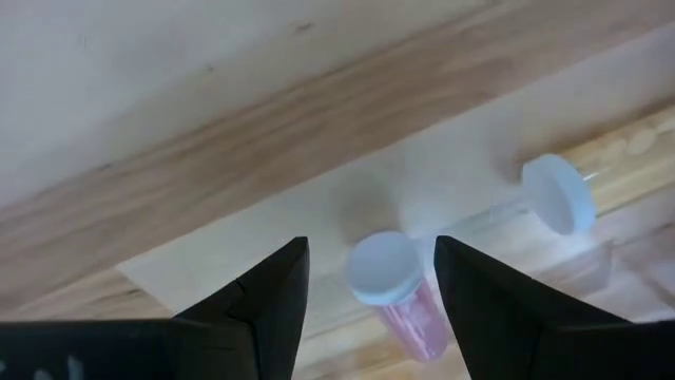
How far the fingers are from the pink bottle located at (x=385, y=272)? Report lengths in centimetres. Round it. Looks like 1 cm.
